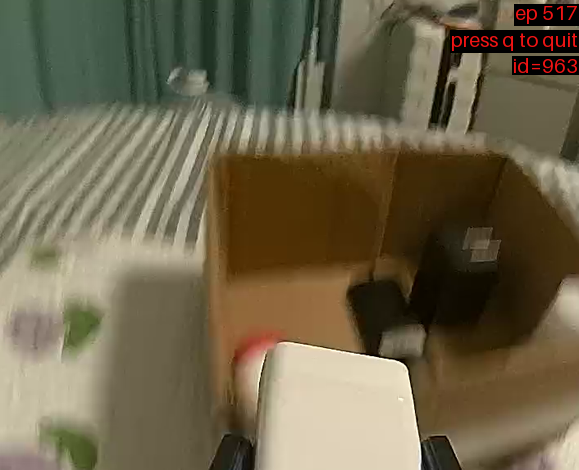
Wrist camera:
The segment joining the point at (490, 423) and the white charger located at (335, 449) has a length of 0.152 m.
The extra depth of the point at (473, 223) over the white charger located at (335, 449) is 0.279 m.
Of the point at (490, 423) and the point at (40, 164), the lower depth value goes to the point at (490, 423).
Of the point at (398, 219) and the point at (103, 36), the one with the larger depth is the point at (103, 36).
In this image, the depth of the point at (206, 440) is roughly 0.276 m.
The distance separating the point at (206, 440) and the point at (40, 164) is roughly 0.343 m.
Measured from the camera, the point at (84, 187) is 0.440 m away.
